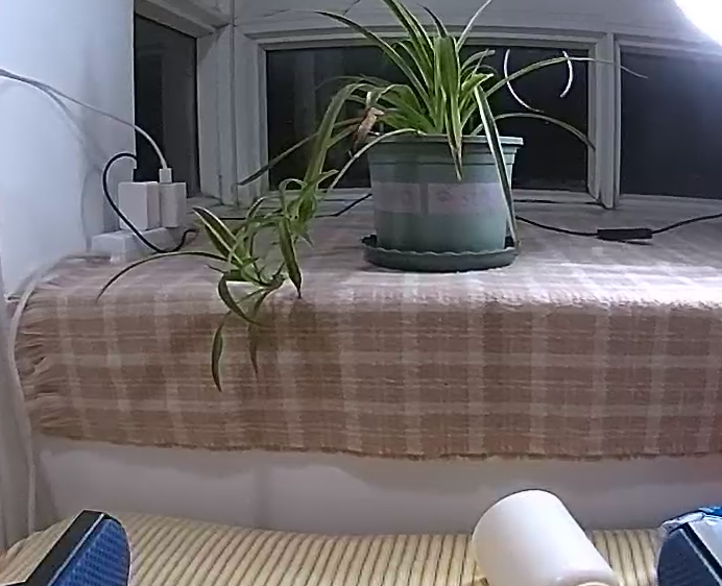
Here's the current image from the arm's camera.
depth of the toppled white plastic cup at column 547, row 584
Options: 33.0 cm | 8.8 cm | 17.0 cm
Answer: 33.0 cm
Depth estimate for pixel column 247, row 269, please.
Options: 16.6 cm | 27.1 cm | 71.8 cm | 44.1 cm
Answer: 44.1 cm
Estimate the camera's range to pixel column 558, row 17.
Options: 69.7 cm | 108.4 cm
Answer: 108.4 cm
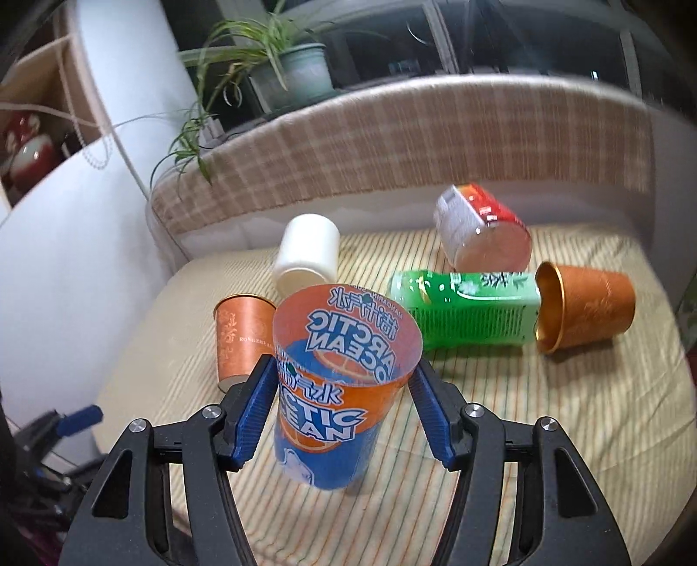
depth of the green cup at column 466, row 311
Options: 7.3 cm | 17.2 cm | 11.2 cm | 4.7 cm
Answer: 17.2 cm
Depth estimate for the Arctic Ocean cup at column 335, row 392, please.
Options: 16.5 cm | 8.2 cm
Answer: 8.2 cm
Estimate the camera's range to pixel column 326, row 198.
Options: 109.4 cm | 76.8 cm | 37.9 cm | 54.0 cm
Answer: 37.9 cm
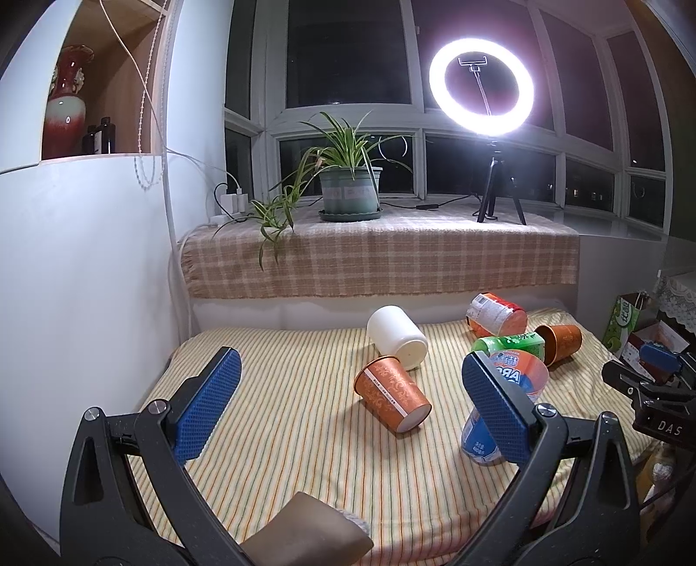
depth of the potted plant at column 348, row 192
Options: 54.9 cm | 27.2 cm
Answer: 54.9 cm
Depth estimate for the checked cloth at column 383, row 257, please.
Options: 106.1 cm | 227.4 cm | 49.5 cm
Answer: 49.5 cm
Estimate the camera's range to the tripod at column 483, row 86.
Options: 93.8 cm | 194.6 cm | 45.2 cm | 21.8 cm
Answer: 45.2 cm
